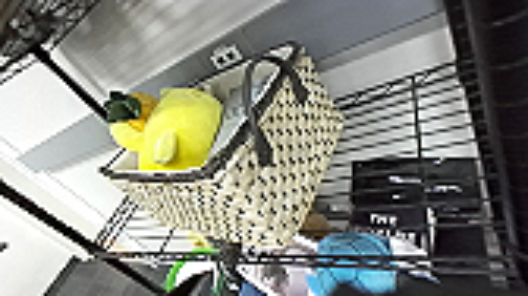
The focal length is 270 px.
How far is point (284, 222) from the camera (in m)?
0.392
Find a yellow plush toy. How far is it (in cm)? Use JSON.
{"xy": [174, 143], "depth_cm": 49.2}
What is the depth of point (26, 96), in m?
1.052
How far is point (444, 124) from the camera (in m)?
0.581
